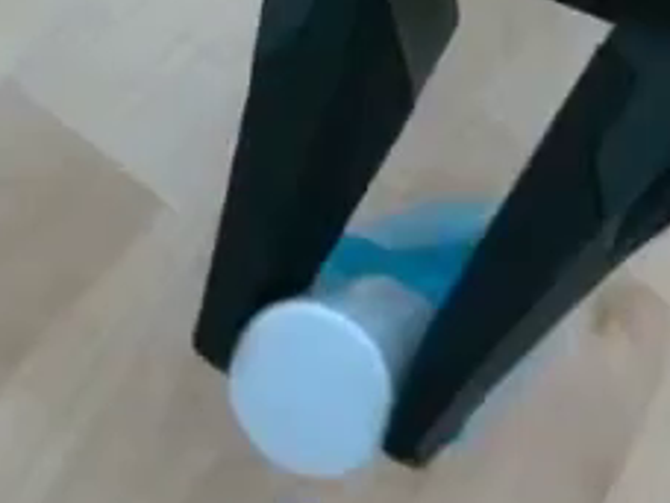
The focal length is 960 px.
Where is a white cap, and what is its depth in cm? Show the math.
Pixel: (321, 351)
Edges: (282, 465), (349, 286)
Size in the image = √((349 - 282)² + (465 - 286)²) = 191 px
Physical size ≈ 2.3 cm
Depth = focal length · physical size / size in the image = 960 · 2.3 / 191 = 11.6 cm
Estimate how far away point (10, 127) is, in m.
0.223
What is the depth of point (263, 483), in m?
0.224
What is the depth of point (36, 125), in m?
0.226
